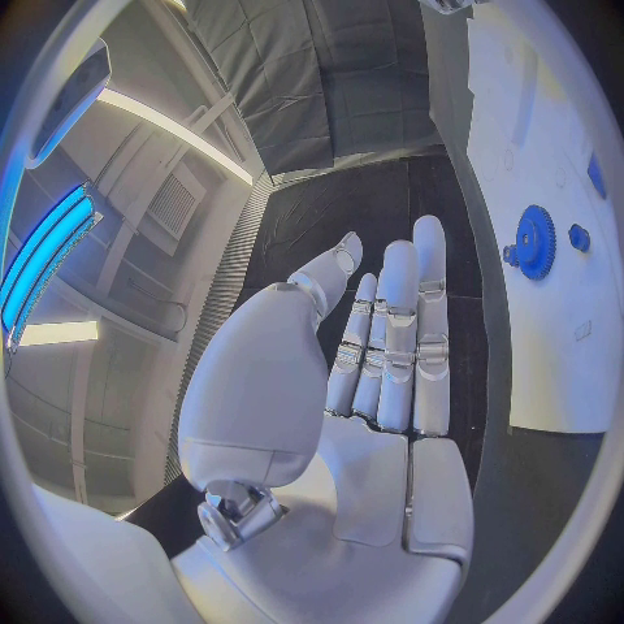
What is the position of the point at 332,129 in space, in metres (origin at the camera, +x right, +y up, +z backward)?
(0.099, 0.926, -0.884)

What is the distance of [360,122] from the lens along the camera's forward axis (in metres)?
0.81

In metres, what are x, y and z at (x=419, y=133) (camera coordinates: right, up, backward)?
(0.616, 0.866, -0.746)

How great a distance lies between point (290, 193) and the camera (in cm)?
118.6

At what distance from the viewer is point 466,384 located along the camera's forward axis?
0.48 m

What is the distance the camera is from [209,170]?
4.999 feet

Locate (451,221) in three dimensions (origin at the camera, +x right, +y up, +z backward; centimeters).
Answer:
(63.9, 34.7, -65.0)

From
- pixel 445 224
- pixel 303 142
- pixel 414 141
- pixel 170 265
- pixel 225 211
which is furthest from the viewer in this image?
pixel 225 211

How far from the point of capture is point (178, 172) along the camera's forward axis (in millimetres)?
1172

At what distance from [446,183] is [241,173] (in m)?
1.64

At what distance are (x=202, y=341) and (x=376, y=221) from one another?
1.22m

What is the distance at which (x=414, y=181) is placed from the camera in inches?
31.22

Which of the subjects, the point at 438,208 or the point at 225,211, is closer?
the point at 438,208

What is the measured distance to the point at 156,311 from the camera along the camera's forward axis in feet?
3.89

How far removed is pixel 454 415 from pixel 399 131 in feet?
3.94

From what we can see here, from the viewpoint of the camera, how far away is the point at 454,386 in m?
0.49

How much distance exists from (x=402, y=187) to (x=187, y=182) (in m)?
1.86

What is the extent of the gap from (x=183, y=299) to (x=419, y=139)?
1967 millimetres

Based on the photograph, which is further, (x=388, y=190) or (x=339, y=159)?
(x=339, y=159)

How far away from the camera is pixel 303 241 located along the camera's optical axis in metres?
0.95

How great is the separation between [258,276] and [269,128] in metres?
0.81

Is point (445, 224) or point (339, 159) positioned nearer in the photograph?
point (445, 224)

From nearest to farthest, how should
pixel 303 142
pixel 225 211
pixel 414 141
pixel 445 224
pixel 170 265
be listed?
pixel 445 224 → pixel 414 141 → pixel 303 142 → pixel 170 265 → pixel 225 211
